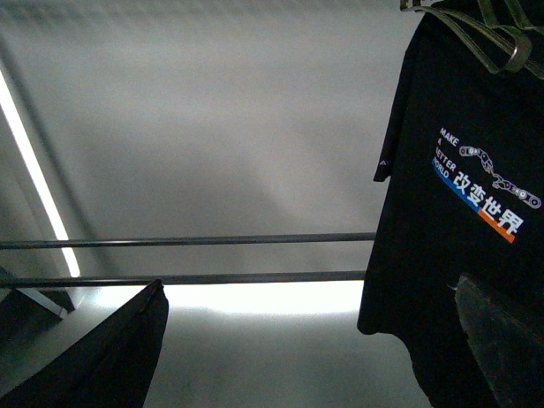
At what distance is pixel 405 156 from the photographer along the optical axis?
67.1 centimetres

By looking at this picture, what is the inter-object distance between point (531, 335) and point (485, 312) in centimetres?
1.3

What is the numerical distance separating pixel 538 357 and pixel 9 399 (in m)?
0.101

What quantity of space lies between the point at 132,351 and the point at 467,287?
0.284 ft

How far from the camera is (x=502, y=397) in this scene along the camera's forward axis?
83mm

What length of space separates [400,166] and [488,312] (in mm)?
645

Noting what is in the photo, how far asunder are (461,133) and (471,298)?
52.7 cm

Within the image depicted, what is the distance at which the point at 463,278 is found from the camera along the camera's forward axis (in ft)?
0.317

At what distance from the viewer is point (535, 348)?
0.234 ft

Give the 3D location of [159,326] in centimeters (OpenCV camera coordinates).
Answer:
(-3.0, 3.2, 9.2)

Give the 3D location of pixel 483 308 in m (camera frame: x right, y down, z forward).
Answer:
(0.052, 0.026, 0.086)

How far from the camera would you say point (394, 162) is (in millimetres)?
707

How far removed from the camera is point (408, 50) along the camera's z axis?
609 mm

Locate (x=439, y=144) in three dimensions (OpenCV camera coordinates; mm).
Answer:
(283, -101, 590)

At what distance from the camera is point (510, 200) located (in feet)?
1.559

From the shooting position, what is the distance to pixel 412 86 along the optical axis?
63.0 centimetres

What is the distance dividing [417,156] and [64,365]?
665 mm

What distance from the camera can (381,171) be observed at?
0.733 m
